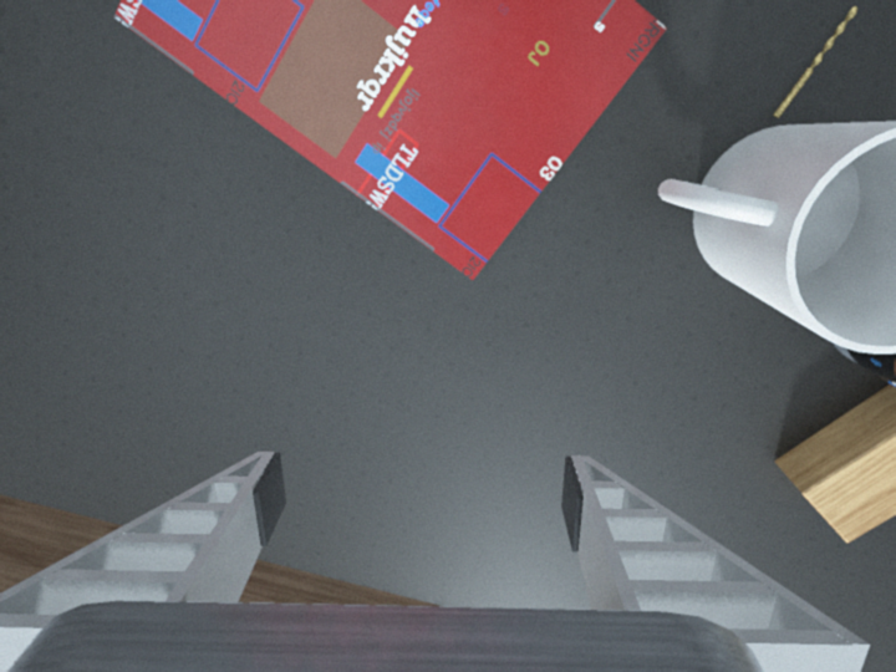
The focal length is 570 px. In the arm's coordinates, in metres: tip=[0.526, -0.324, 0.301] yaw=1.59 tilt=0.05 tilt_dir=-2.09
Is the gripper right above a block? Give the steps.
Block: pixel (850, 467)
Spot straight below the gripper: (461, 279)
Gap right in the picture ≈ 0.226 m
Gap up in the picture ≈ -0.097 m
Picture right, in the arm's axes = (cos(yaw), sin(yaw)) = (cos(1.59), sin(1.59)) = (-0.019, 1.000)
Picture up, in the arm's axes = (-sin(yaw), cos(yaw)) = (-1.000, -0.019)
Move = gap right × picture right + gap up × picture up = 0.226 × (-0.019, 1.000) + (-0.097) × (-1.000, -0.019) = (0.093, 0.228) m
New position = tip + move = (0.526, -0.324) + (0.093, 0.228) = (0.619, -0.096) m
Length of the move = √(0.093² + 0.228²) = 0.246 m
Lined up (within 0.02 m)? 0.246 ≥ 0.02, so no
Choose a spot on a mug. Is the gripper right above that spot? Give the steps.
Mug: pixel (830, 234)
Spot straight below the gripper: (461, 279)
Gap right in the picture ≈ 0.205 m
Gap up in the picture ≈ 0.031 m
Picture right, in the arm's axes = (cos(yaw), sin(yaw)) = (cos(1.59), sin(1.59)) = (-0.019, 1.000)
Picture up, in the arm's axes = (-sin(yaw), cos(yaw)) = (-1.000, -0.019)
Move = gap right × picture right + gap up × picture up = 0.205 × (-0.019, 1.000) + 0.031 × (-1.000, -0.019) = (-0.035, 0.204) m
New position = tip + move = (0.526, -0.324) + (-0.035, 0.204) = (0.491, -0.120) m
Length of the move = √((-0.035)² + 0.204²) = 0.207 m
Lined up (within 0.02 m)? 0.207 ≥ 0.02, so no
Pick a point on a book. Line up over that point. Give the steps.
Book: pixel (416, 93)
Spot straight below the gripper: (461, 279)
Gap right in the picture ≈ -0.025 m
Gap up in the picture ≈ 0.102 m
Picture right, in the arm's axes = (cos(yaw), sin(yaw)) = (cos(1.59), sin(1.59)) = (-0.019, 1.000)
Picture up, in the arm's axes = (-sin(yaw), cos(yaw)) = (-1.000, -0.019)
Move = gap right × picture right + gap up × picture up = -0.025 × (-0.019, 1.000) + 0.102 × (-1.000, -0.019) = (-0.102, -0.027) m
New position = tip + move = (0.526, -0.324) + (-0.102, -0.027) = (0.424, -0.351) m
Length of the move = √((-0.102)² + (-0.027)²) = 0.106 m
Lined up before the move (within 0.02 m)? 0.106 ≥ 0.02, so no
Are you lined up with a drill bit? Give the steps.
Drill bit: pixel (813, 65)
Spot straight below the gripper: (461, 279)
Gap right in the picture ≈ 0.178 m
Gap up in the picture ≈ 0.117 m
Picture right, in the arm's axes = (cos(yaw), sin(yaw)) = (cos(1.59), sin(1.59)) = (-0.019, 1.000)
Picture up, in the arm's axes = (-sin(yaw), cos(yaw)) = (-1.000, -0.019)
Move = gap right × picture right + gap up × picture up = 0.178 × (-0.019, 1.000) + 0.117 × (-1.000, -0.019) = (-0.120, 0.176) m
New position = tip + move = (0.526, -0.324) + (-0.120, 0.176) = (0.406, -0.148) m
Length of the move = √((-0.120)² + 0.176²) = 0.213 m
Lined up (within 0.02 m)? 0.213 ≥ 0.02, so no
